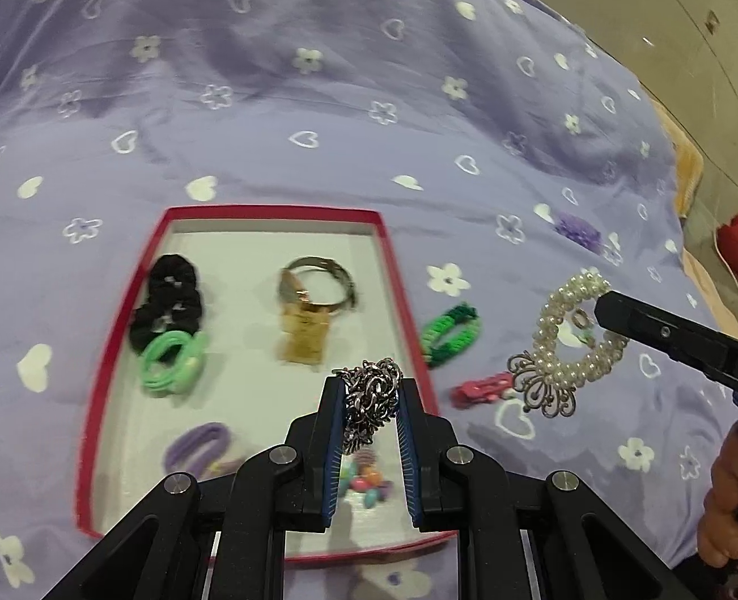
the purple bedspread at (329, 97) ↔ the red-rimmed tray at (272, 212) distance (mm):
249
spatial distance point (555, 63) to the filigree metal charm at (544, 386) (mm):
665
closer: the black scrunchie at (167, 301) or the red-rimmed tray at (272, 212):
black scrunchie
